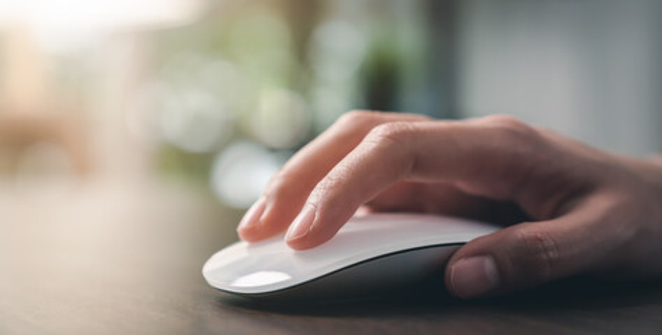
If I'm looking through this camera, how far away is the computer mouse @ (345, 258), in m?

It's roughly 0.303 m from the lens.

